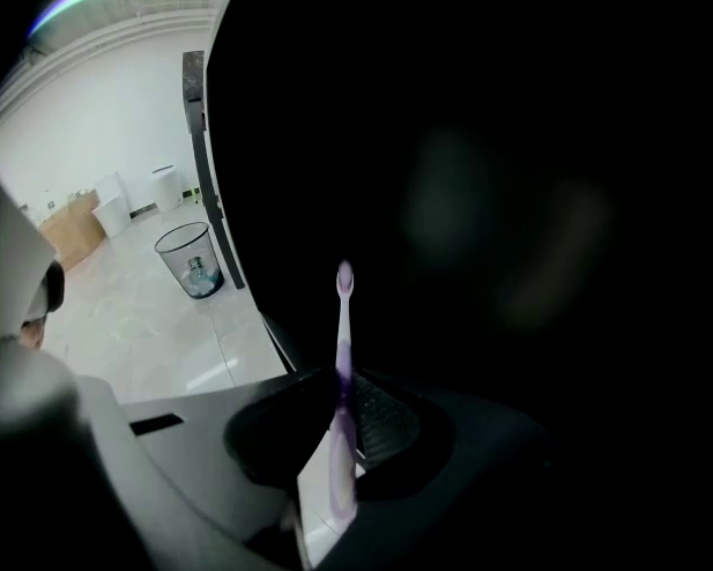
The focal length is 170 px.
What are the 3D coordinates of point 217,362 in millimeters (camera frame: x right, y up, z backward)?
(-446, -251, -443)

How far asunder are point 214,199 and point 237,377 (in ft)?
1.868

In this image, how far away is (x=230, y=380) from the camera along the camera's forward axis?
0.414 m

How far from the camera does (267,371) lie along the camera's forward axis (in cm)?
45.8

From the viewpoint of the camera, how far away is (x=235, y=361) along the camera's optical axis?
1.508ft

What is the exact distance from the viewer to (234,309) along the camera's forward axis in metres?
0.595

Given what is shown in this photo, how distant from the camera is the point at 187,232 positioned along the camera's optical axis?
0.546 metres

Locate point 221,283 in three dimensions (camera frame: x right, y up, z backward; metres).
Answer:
(-0.610, 0.008, -0.666)

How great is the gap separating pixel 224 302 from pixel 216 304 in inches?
1.46

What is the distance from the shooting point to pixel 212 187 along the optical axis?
0.405m

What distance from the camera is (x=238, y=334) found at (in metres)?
0.526

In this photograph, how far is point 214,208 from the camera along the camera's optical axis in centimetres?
44.6
